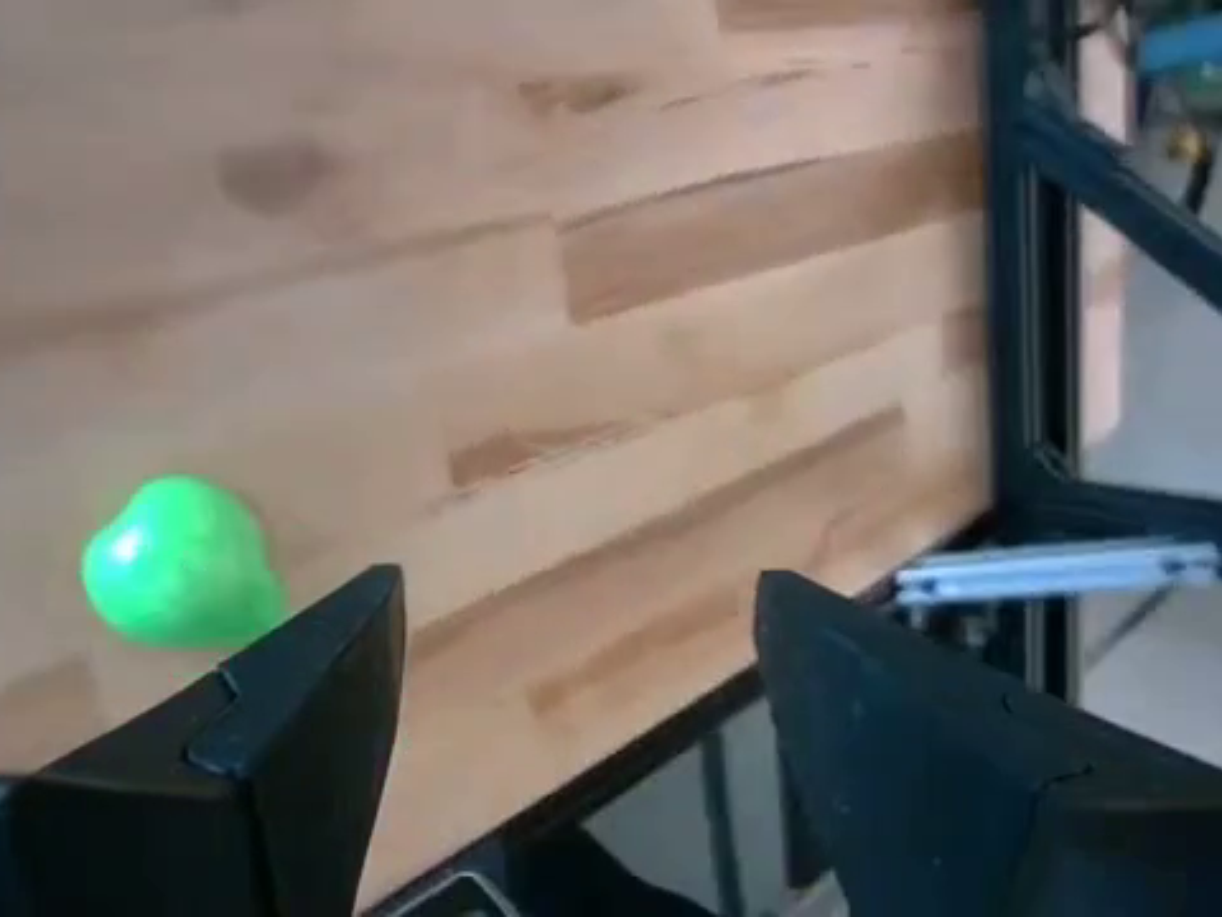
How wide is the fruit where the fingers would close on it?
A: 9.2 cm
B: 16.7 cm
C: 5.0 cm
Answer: C
